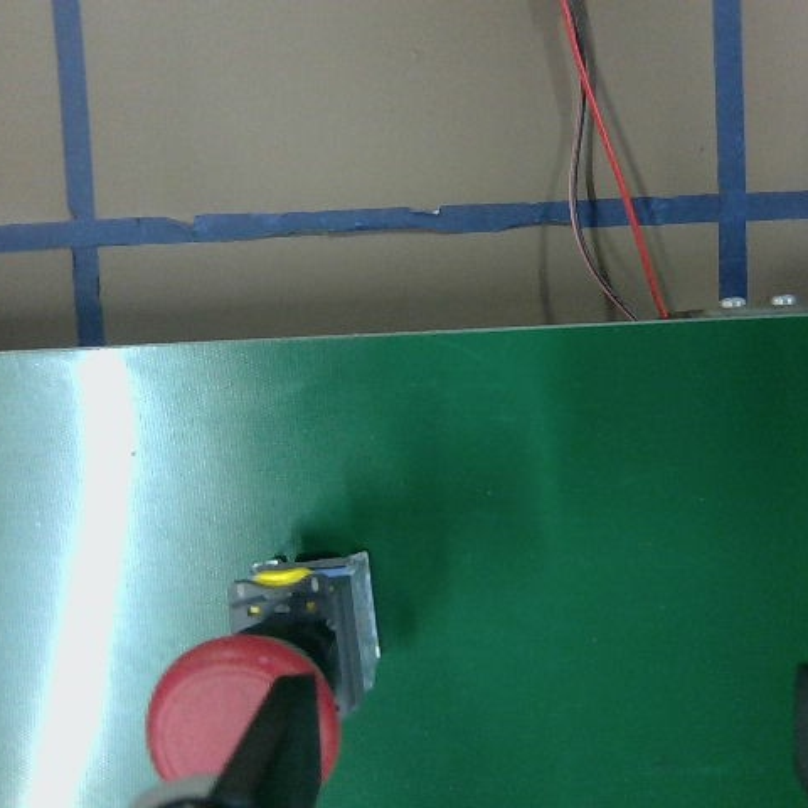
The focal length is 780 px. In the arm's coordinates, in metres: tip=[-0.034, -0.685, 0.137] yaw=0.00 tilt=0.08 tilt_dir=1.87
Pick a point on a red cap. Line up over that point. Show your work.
Red cap: at (207, 699)
Spot straight below the gripper: (541, 602)
Error right in the picture ≈ -0.075 m
Error up in the picture ≈ -0.005 m
Picture right, in the arm's axes = (cos(yaw), sin(yaw)) = (cos(0.00), sin(0.00)) = (1.000, 0.000)
Picture up, in the arm's axes = (-sin(yaw), cos(yaw)) = (0.000, 1.000)
Move = error right · picture right + error up · picture up = -0.075 · (1.000, 0.000) + (-0.005) · (0.000, 1.000) = (-0.075, -0.005) m
Goal = tip + move = (-0.034, -0.685) + (-0.075, -0.005) = (-0.109, -0.690) m
Distance to move = √((-0.075)² + (-0.005)²) = 0.075 m
Already lined up (within 0.02 m)? 0.075 ≥ 0.02, so no
